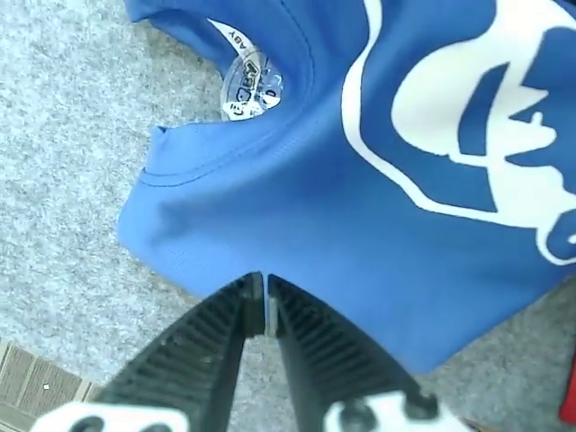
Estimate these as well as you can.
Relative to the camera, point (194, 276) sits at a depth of 17 cm.
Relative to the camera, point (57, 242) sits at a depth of 21 cm.
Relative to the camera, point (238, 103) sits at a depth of 16 cm.
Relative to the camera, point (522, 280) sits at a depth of 15 cm.
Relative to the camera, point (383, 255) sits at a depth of 16 cm.
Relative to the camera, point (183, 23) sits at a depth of 16 cm.
